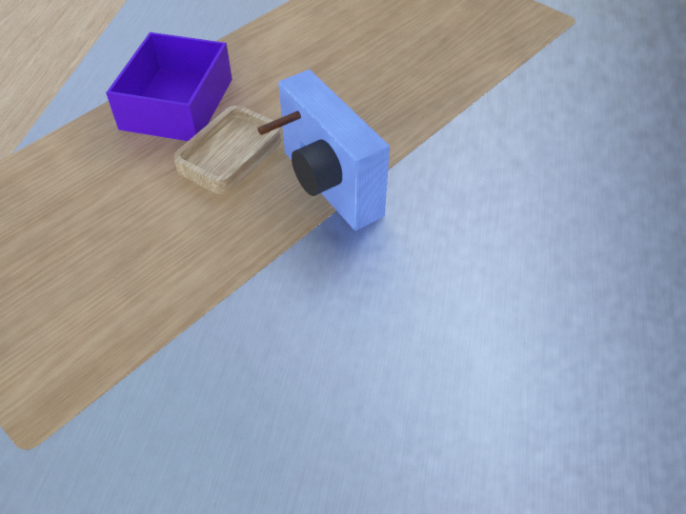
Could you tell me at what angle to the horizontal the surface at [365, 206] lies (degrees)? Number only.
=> 90
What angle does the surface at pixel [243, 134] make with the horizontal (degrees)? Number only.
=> 0
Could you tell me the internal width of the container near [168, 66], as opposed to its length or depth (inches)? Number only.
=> 2.6
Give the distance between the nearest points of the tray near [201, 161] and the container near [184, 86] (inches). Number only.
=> 0.2
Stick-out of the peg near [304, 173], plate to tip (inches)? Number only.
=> 0.8
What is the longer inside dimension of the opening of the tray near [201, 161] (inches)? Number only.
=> 2.8
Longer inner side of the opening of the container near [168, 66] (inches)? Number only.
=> 3.2
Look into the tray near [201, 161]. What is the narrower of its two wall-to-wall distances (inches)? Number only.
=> 1.7
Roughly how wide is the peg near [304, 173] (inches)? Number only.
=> 1.4
